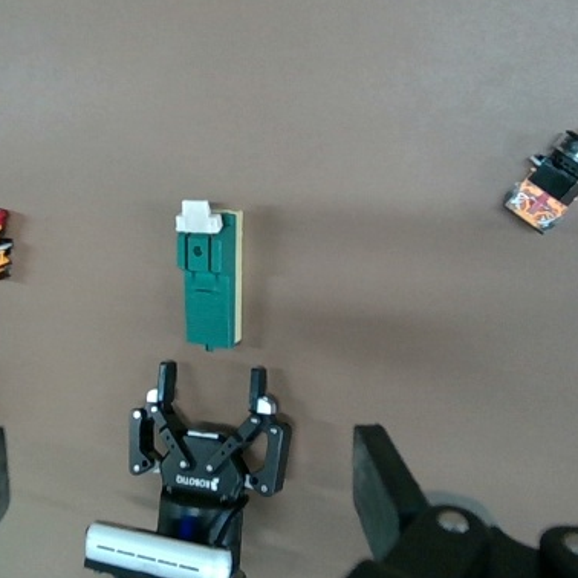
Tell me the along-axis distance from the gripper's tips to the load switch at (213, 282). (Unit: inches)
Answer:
13.5
